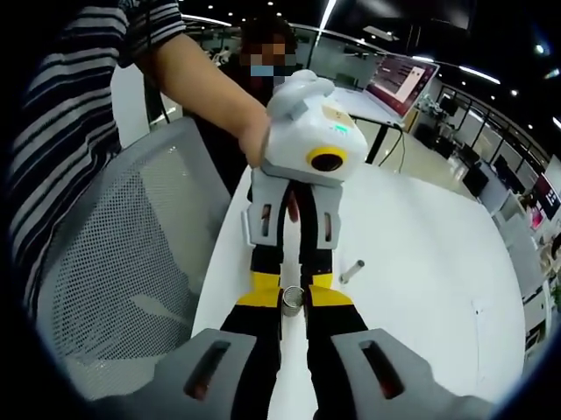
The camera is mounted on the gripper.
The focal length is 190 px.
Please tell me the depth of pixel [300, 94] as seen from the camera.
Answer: 10.9 centimeters
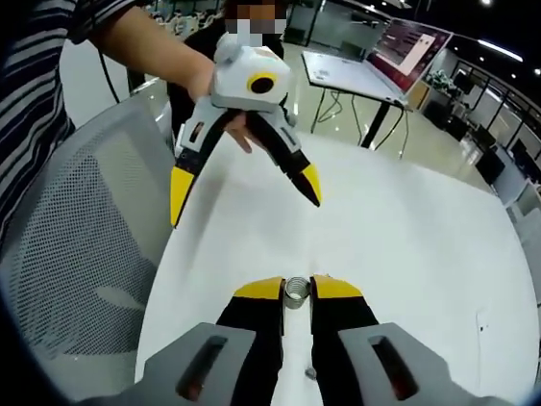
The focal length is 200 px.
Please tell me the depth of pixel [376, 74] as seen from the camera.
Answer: 47.8 centimeters
